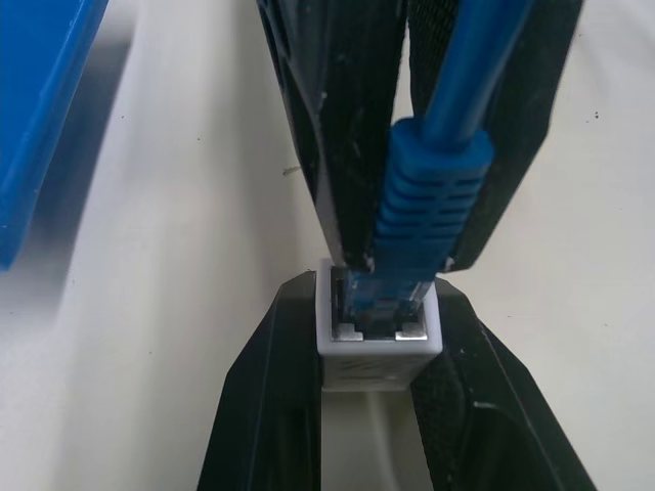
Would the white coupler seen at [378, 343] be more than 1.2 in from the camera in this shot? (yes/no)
yes
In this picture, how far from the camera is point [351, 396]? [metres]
Close to 0.090 m.
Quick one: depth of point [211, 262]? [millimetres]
Somewhere near 114 mm.
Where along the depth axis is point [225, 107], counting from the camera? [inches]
Somewhere near 5.9 in.
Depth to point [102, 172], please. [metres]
About 0.134 m.
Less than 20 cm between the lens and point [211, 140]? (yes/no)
yes
